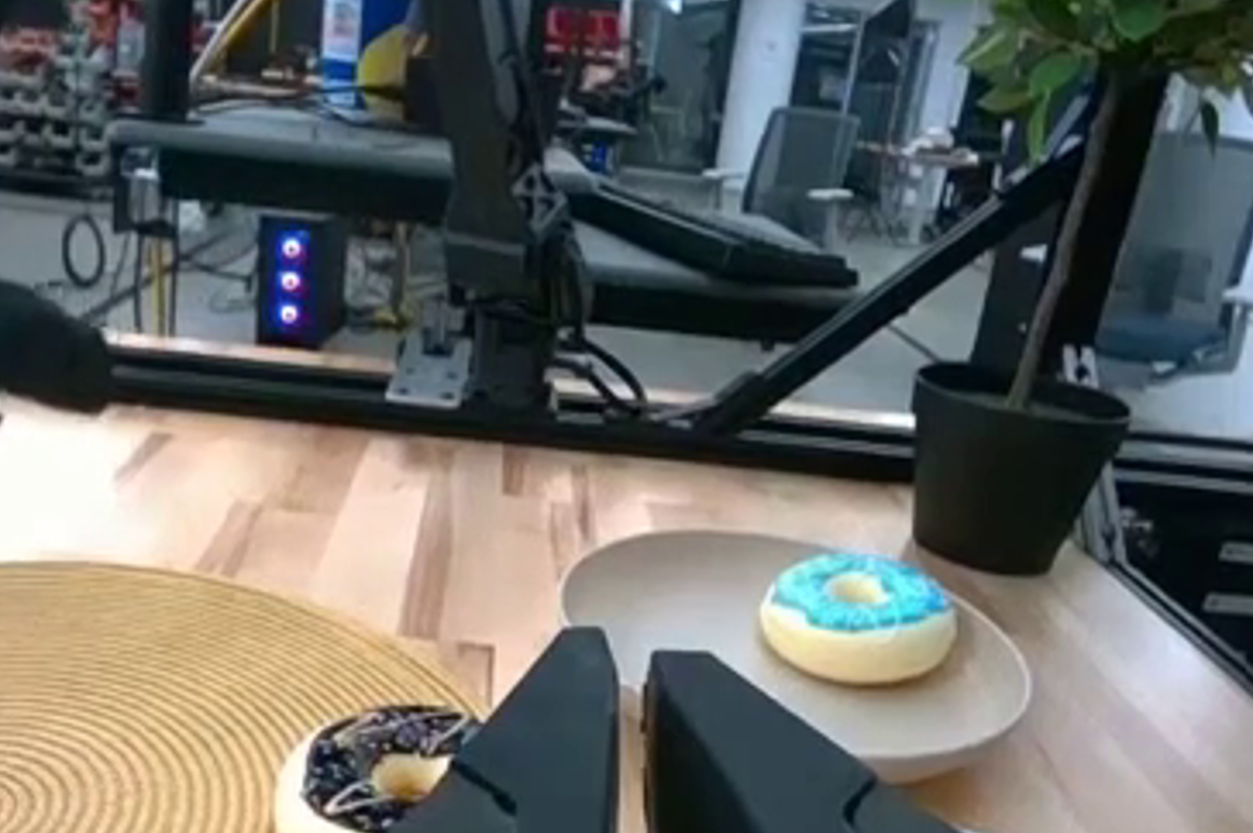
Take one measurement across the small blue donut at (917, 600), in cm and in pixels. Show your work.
True span: about 7.8 cm
Edges: (772, 593), (944, 593)
Apparent span = 944 - 772 = 172 px
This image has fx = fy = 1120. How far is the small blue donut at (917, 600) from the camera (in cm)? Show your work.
Distance from the camera = focal length * true span / apparent span = 1120 * 7.8 / 172 = 50.8 cm
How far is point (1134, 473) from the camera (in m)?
0.847
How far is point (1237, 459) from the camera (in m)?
0.884
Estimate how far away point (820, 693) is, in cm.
49.1
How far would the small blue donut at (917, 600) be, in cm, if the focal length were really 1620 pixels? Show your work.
Distance from the camera = focal length * true span / apparent span = 1620 * 7.8 / 172 = 73.5 cm
